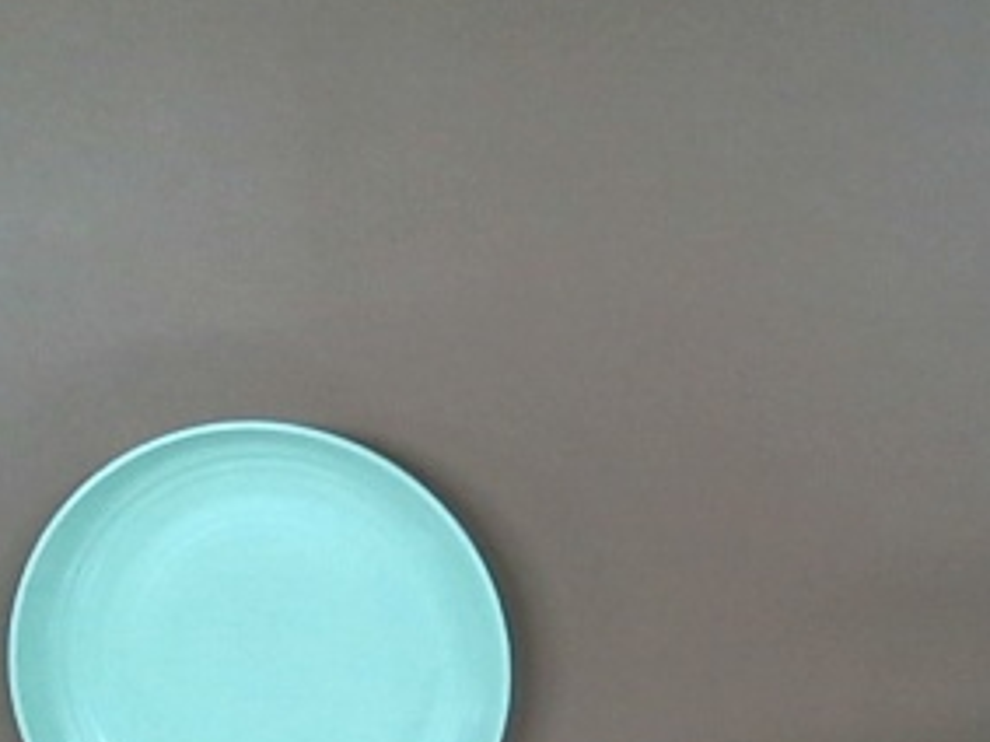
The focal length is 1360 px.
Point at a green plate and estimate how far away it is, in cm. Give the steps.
Location: (264, 666)
Edges: (8, 666), (512, 666)
Apparent span = 512 - 8 = 504 px
Real span ≈ 20.0 cm
Depth = focal length * real span / apparent span = 1360 * 20.0 / 504 = 54.0 cm
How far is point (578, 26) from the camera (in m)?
0.514
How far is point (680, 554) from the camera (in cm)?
54.7
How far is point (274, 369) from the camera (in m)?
0.539
